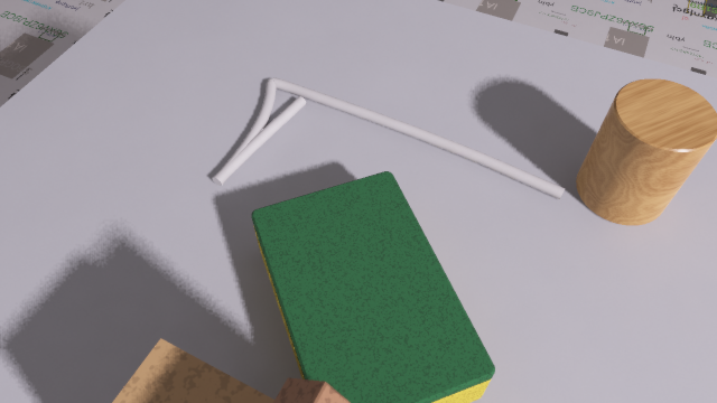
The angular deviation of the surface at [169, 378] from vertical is 90 degrees.
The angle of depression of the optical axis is 54 degrees.
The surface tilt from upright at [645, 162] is 0 degrees.
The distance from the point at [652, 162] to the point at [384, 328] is 137 mm.
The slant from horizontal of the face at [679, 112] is 0 degrees.
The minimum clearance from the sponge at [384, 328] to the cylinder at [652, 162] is 94 mm.
